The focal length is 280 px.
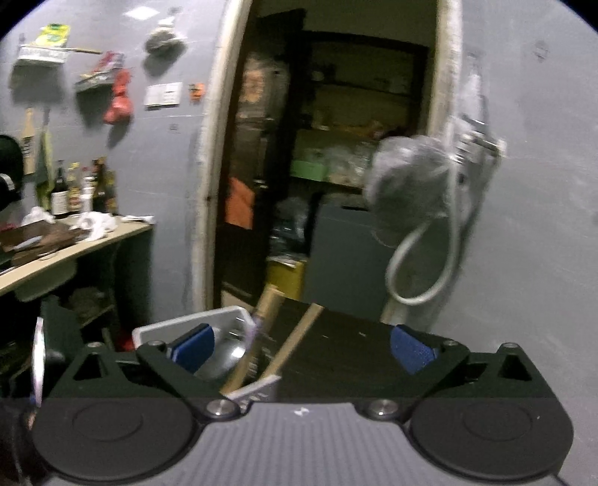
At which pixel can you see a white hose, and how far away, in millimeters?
[430,262], 772 millimeters

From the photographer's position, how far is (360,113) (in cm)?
185.1

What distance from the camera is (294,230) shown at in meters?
1.893

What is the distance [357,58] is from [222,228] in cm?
172.5

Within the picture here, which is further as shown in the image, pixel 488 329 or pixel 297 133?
pixel 297 133

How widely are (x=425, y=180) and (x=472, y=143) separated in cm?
15.8

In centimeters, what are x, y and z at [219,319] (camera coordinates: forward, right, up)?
(27.5, -8.5, -6.3)

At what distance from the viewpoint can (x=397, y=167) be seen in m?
0.562

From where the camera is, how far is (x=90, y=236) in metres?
0.766

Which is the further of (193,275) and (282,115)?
(282,115)

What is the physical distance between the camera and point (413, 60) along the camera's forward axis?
62.03 inches

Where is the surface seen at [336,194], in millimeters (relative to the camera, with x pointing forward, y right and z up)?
(2040, 256, 480)

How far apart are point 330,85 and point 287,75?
1.756ft

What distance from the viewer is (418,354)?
0.099 meters

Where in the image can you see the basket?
[187,325]

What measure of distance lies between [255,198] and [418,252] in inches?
47.40

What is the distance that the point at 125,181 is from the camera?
0.985m

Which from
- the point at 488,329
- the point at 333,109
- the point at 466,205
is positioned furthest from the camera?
the point at 333,109

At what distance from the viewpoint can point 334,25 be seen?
1563 mm
